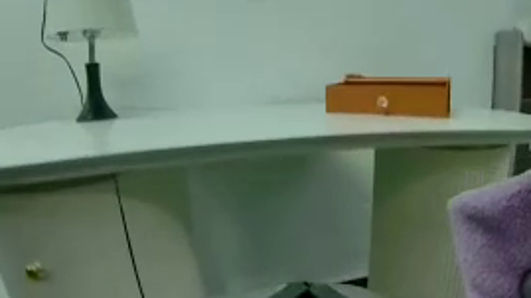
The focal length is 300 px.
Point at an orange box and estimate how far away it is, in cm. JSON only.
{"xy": [360, 95], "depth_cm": 56.8}
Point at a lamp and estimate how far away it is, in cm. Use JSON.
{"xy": [93, 8], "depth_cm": 52.2}
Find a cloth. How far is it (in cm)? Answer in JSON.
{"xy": [514, 229], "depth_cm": 12.1}
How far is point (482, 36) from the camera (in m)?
1.032
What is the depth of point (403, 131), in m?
0.392
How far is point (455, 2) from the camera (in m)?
0.981
